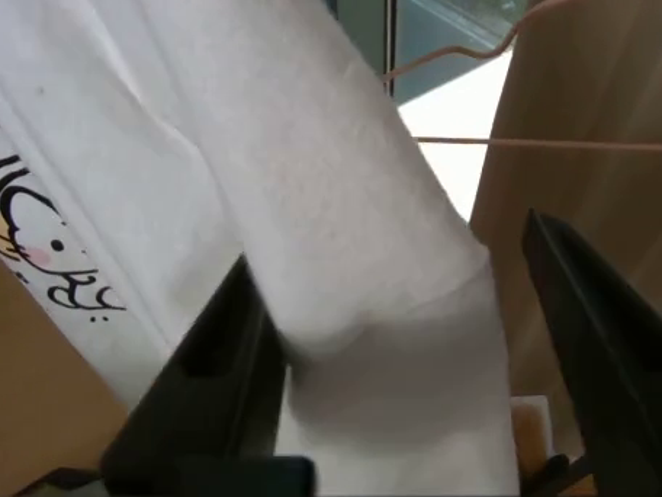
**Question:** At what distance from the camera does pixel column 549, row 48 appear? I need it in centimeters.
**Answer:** Around 56.3 cm

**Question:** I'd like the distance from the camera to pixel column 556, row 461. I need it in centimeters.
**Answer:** Around 106.0 cm

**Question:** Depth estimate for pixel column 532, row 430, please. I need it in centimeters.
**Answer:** Around 112.5 cm

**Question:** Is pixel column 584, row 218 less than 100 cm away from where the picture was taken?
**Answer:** Yes

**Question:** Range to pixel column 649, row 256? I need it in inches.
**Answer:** Around 25.4 in

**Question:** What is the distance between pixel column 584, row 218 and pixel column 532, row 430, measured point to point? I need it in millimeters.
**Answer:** Around 703 mm

